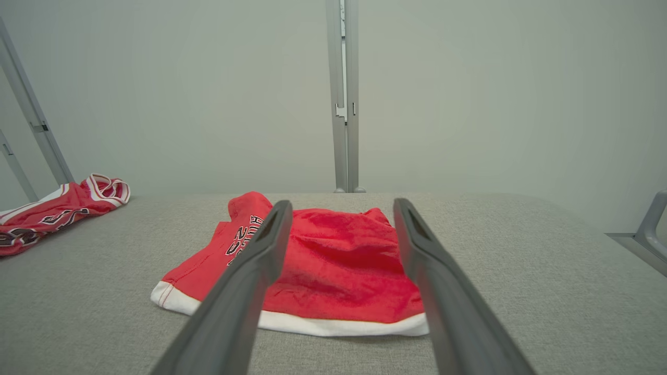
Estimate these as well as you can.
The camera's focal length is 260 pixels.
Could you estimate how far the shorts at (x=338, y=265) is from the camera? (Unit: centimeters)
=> Estimated at 25.4 cm.
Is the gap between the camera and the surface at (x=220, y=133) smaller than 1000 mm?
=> Yep
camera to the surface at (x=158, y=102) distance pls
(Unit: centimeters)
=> Maybe 75.2 cm.
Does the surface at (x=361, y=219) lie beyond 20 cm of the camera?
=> Yep
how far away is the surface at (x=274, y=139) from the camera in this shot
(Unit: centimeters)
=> The camera is 77.1 cm from the surface at (x=274, y=139).
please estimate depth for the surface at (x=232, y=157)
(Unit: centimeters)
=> About 80.5 cm.
